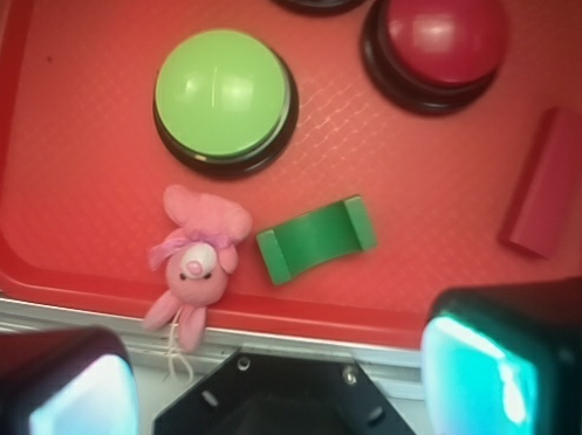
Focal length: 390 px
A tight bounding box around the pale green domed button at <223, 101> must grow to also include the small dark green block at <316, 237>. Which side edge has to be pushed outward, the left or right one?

right

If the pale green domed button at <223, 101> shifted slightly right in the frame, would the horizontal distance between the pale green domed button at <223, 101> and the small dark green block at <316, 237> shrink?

yes

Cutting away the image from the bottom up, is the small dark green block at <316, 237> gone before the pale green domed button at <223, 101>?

yes

